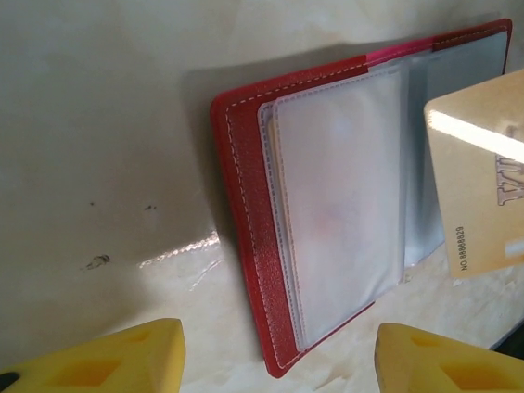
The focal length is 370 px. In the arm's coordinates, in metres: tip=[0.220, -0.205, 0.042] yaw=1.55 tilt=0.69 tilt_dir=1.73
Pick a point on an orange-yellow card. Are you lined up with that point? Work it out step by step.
Orange-yellow card: at (506, 166)
Spot straight below the gripper: (220, 288)
Offset right in the image ≈ 0.097 m
Offset up in the image ≈ 0.034 m
Image right, in the arm's axes = (cos(yaw), sin(yaw)) = (cos(1.55), sin(1.55)) = (0.021, 1.000)
Image up, in the arm's axes = (-sin(yaw), cos(yaw)) = (-1.000, 0.021)
Move = offset right * image right + offset up * image up = 0.097 * (0.021, 1.000) + 0.034 * (-1.000, 0.021) = (-0.032, 0.098) m
Goal = tip + move = (0.220, -0.205) + (-0.032, 0.098) = (0.188, -0.107) m
Length of the move = sqrt((-0.032)^2 + 0.098^2) = 0.103 m
Lined up (within 0.02 m)? 0.103 >= 0.02, so no
